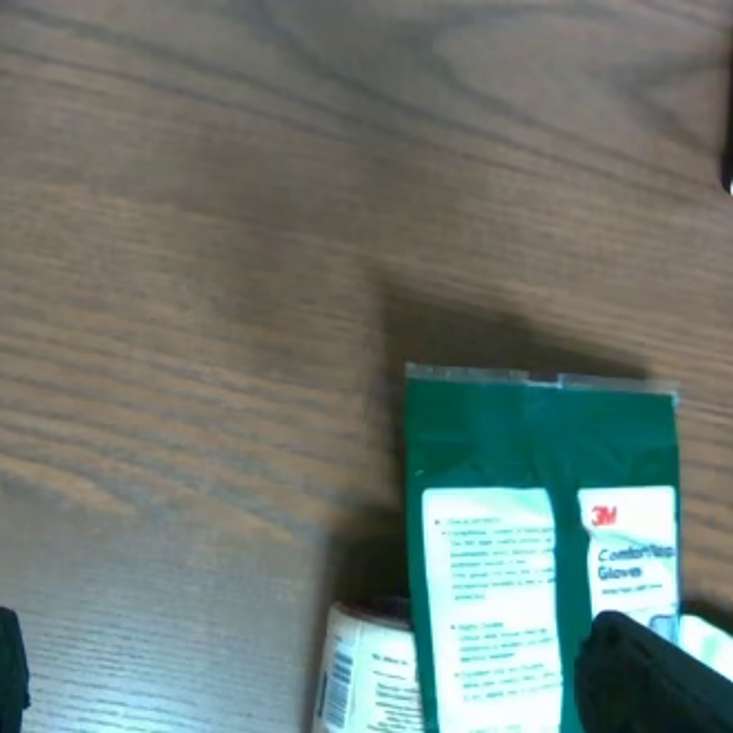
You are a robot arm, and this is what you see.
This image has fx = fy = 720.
If you subtract the horizontal image position of the teal packet at [539, 455] from that of the barcode, measured from the left edge, is the result positive? Answer: No.
The arm must reach the barcode, starting from the teal packet at [539, 455]; which direction across the image is that, right or left? Answer: Left.
Suppose the photo is turned upside down. Does the barcode end up nearer the top than the teal packet at [539, 455]? Answer: Yes.
